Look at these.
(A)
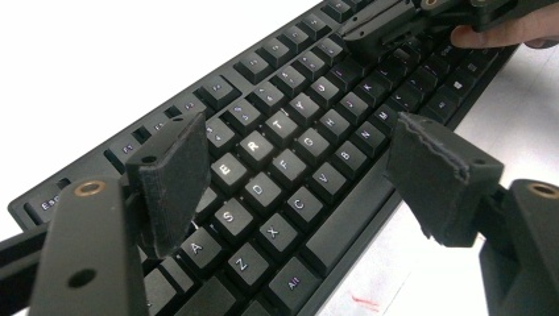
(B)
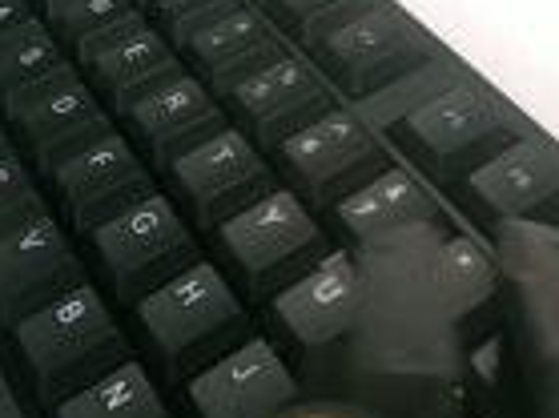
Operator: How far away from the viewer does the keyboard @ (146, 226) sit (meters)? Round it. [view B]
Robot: 0.16
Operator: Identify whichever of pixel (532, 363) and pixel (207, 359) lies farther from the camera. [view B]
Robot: pixel (207, 359)
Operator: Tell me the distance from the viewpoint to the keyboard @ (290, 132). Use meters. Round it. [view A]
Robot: 0.15
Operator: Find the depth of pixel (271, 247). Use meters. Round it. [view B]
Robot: 0.15
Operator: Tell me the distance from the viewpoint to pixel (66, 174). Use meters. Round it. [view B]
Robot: 0.17
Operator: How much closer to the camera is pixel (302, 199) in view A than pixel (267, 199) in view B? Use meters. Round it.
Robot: 0.02
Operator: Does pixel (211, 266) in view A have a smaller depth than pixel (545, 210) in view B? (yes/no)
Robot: yes
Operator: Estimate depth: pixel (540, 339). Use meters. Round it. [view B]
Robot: 0.08
